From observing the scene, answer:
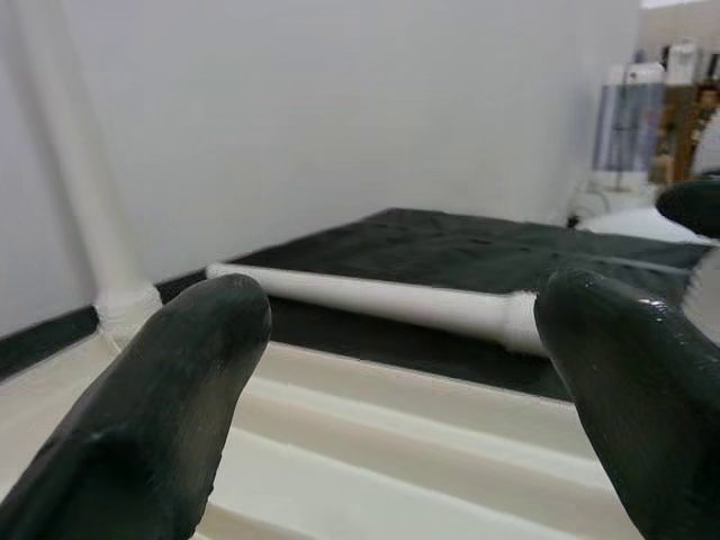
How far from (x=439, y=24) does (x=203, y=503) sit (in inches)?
34.61

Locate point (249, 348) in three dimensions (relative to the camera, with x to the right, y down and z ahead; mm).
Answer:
(-22, 16, 88)

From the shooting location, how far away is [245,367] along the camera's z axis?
8.8 centimetres

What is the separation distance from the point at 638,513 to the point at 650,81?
1.57 meters

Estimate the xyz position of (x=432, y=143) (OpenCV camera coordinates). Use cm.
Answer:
(12.5, -22.9, 84.3)

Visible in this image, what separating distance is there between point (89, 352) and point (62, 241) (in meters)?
0.14

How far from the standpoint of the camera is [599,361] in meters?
0.08

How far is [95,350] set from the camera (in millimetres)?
367

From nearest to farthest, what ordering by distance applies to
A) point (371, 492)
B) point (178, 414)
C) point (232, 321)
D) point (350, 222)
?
1. point (178, 414)
2. point (232, 321)
3. point (371, 492)
4. point (350, 222)

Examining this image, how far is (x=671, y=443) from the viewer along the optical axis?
0.06m

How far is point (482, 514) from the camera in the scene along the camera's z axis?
220 mm

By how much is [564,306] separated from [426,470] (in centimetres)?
19.3

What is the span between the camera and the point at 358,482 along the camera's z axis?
0.830ft

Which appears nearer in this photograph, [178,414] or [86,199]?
[178,414]

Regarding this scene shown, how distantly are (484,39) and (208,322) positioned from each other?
0.96 meters

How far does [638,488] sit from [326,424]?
0.25 metres

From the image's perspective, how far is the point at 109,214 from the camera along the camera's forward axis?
1.387 ft

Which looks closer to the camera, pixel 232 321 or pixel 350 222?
pixel 232 321

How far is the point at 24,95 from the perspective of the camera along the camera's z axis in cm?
38.5

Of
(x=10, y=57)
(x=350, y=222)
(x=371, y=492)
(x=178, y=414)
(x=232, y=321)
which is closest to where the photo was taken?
(x=178, y=414)

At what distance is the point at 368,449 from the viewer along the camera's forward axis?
275mm

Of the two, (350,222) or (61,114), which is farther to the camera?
(350,222)

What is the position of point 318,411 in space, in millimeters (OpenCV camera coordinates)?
(-32, 100, 318)
